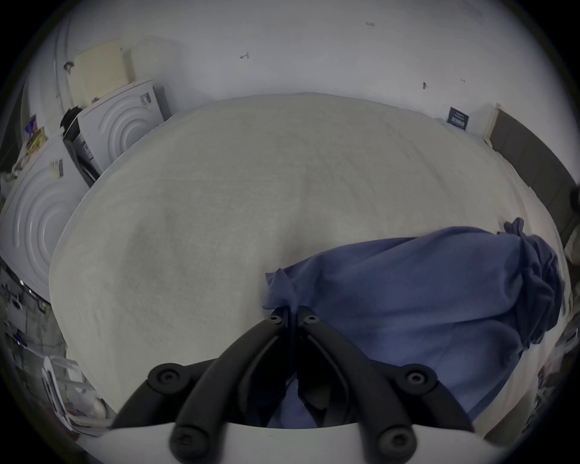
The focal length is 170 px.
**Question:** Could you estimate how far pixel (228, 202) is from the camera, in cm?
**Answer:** That's 20cm.

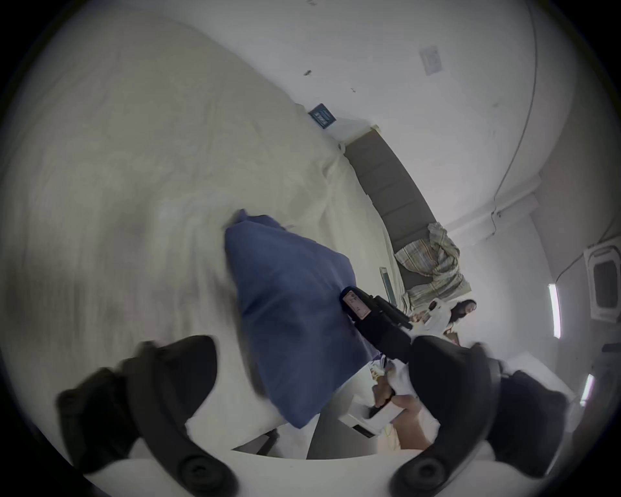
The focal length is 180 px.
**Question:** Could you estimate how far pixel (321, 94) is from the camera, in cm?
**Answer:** That's 85cm.

